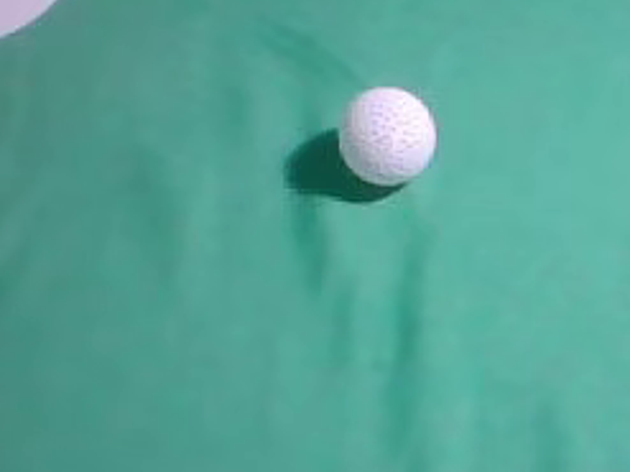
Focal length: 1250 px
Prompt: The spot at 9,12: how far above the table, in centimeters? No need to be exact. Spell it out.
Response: zero centimetres

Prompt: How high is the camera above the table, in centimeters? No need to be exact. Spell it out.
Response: forty-three centimetres

